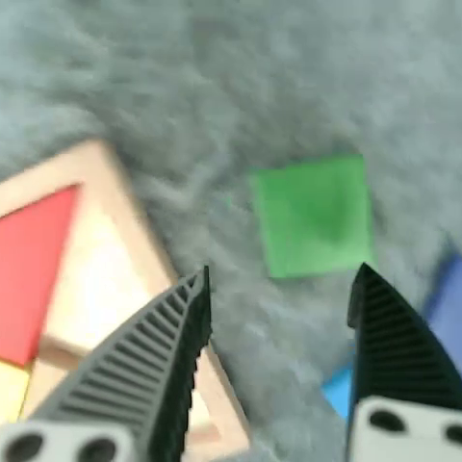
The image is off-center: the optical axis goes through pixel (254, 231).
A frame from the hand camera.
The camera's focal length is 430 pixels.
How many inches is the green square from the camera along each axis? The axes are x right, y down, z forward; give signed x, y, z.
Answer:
[0.8, -0.3, 5.4]
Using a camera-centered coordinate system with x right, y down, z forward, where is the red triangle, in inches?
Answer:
[-3.3, 0.4, 5.7]
